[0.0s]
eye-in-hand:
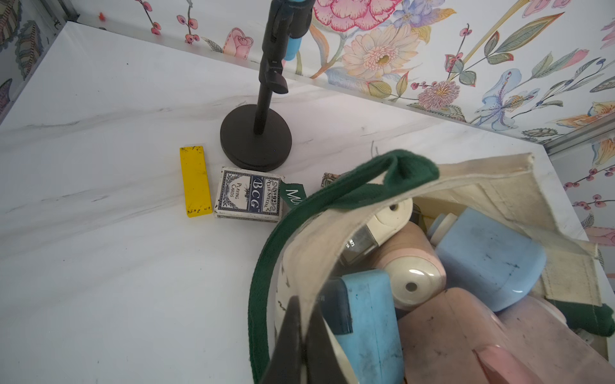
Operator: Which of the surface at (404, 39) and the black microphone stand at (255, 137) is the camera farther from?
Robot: the surface at (404, 39)
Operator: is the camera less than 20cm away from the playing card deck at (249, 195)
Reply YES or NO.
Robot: NO
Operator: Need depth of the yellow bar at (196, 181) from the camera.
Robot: 28.6cm
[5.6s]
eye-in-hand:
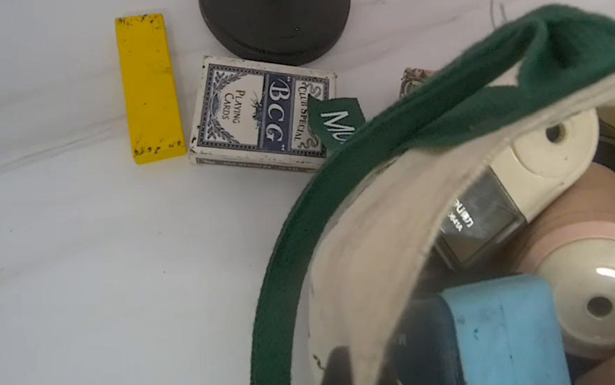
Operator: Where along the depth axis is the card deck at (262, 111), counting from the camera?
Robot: 30.3cm
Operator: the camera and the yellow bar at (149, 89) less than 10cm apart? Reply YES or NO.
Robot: NO
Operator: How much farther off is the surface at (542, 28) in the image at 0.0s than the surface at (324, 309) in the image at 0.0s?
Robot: 23.1cm
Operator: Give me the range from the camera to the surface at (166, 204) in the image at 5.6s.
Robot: 30.2cm
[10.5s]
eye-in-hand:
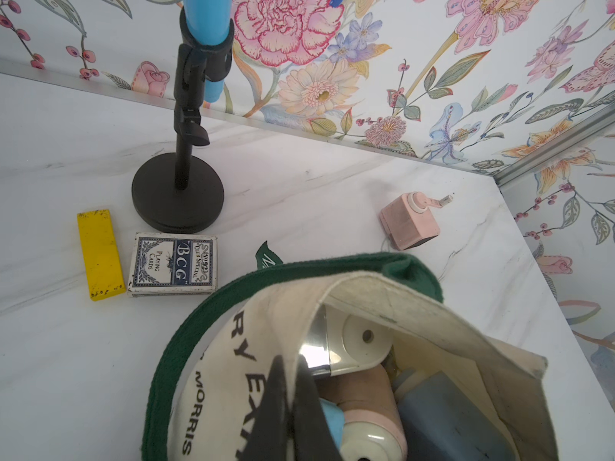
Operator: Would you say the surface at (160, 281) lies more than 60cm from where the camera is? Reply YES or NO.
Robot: NO
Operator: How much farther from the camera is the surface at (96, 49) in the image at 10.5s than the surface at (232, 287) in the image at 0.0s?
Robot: 6.4cm
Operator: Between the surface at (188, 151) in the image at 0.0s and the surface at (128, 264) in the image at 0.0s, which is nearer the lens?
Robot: the surface at (128, 264) in the image at 0.0s
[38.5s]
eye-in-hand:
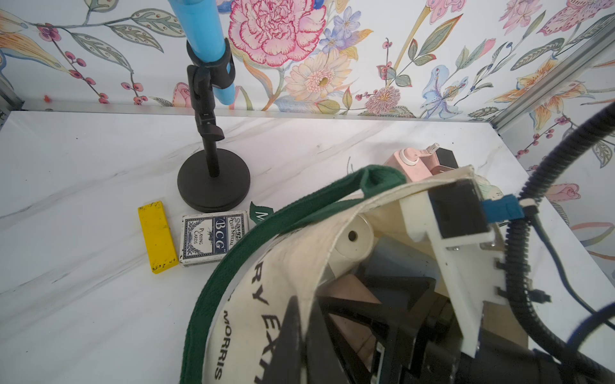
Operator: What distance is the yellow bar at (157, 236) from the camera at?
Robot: 29.2cm
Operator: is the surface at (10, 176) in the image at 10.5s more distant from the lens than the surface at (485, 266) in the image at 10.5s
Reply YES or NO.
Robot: NO
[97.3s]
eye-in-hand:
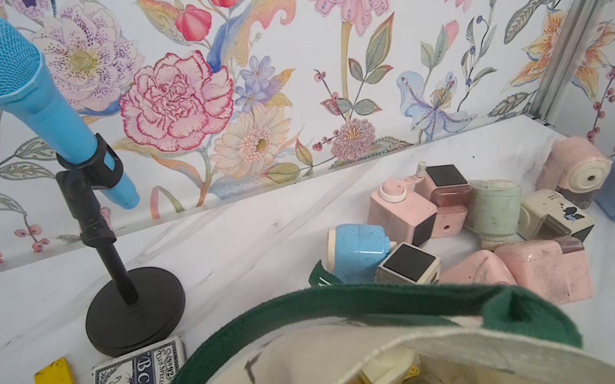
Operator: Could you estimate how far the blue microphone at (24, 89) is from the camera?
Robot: 22.7cm
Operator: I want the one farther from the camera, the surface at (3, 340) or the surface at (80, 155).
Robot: the surface at (3, 340)
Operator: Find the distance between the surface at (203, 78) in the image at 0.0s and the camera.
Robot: 35.9cm
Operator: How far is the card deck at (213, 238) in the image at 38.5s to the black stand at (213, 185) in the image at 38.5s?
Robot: 7.9cm
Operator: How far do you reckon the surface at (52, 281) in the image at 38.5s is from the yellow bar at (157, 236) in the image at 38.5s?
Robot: 11.3cm
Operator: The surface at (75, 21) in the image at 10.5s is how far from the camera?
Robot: 29.9cm
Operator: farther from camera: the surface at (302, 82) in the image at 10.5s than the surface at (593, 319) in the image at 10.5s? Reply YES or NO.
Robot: NO
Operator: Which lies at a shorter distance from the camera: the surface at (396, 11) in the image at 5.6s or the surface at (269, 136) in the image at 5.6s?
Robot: the surface at (269, 136) in the image at 5.6s
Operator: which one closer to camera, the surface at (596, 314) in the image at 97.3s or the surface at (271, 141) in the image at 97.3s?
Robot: the surface at (596, 314) in the image at 97.3s
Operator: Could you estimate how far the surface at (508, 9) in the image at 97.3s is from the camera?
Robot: 62.9cm
